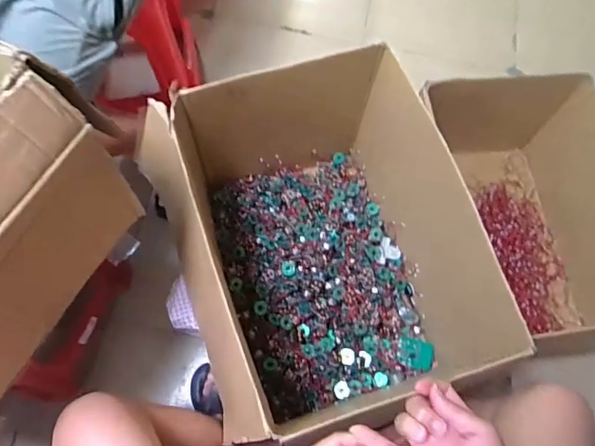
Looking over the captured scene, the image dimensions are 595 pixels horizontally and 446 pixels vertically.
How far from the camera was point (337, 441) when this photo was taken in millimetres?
493

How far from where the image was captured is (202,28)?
1543mm

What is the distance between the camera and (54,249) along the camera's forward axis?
22.55 inches

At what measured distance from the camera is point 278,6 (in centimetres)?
166.0

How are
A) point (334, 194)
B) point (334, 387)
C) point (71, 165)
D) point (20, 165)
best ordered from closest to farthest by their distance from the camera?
point (20, 165) → point (71, 165) → point (334, 387) → point (334, 194)

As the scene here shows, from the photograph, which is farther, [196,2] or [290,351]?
[196,2]

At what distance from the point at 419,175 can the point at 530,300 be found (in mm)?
505

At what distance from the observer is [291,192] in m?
1.250

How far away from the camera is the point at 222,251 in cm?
115.2

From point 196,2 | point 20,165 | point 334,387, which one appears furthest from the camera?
point 196,2

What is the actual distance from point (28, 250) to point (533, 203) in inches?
49.56

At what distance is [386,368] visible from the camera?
1.101 m

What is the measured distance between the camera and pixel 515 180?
135.6cm

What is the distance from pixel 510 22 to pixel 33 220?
1.633m

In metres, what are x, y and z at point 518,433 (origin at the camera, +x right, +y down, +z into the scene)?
(0.342, 0.326, 0.720)

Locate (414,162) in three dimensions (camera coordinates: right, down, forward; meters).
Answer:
(0.250, -0.130, 0.996)

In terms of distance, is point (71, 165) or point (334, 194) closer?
point (71, 165)

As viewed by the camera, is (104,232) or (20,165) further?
(104,232)

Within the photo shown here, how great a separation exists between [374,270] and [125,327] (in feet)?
2.093

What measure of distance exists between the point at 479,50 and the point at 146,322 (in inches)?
57.09

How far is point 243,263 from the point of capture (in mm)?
1128

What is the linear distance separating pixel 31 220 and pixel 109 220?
128 millimetres

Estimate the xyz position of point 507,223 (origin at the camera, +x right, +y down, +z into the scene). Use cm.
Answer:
(57.5, 0.3, 127.5)
